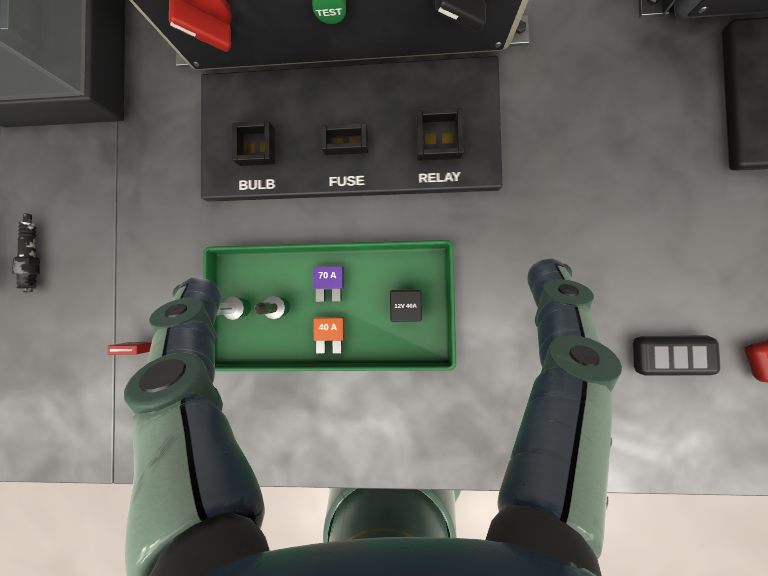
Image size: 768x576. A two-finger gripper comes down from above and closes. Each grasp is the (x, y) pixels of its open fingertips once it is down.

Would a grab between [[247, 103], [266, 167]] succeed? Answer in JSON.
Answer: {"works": false, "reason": "blocked"}

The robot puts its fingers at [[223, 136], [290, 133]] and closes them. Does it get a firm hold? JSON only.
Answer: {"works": true}

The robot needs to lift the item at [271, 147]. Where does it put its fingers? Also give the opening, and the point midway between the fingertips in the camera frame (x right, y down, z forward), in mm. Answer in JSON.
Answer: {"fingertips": [[228, 147], [285, 145]], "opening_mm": 59, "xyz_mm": [-126, -140, 315]}

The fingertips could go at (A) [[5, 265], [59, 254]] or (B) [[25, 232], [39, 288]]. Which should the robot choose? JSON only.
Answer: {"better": "A", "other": "too_narrow"}

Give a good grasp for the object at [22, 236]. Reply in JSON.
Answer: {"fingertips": [[8, 256], [58, 253]]}

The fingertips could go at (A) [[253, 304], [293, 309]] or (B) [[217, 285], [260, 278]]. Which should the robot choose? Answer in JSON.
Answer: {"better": "A", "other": "misses"}

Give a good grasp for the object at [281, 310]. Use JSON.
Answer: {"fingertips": [[258, 297], [288, 316]]}

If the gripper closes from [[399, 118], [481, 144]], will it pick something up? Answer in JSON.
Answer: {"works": true}

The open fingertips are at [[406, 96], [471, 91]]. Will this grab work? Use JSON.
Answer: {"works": false, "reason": "misses"}

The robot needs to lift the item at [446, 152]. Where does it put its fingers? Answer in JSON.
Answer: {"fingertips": [[406, 138], [472, 136]]}

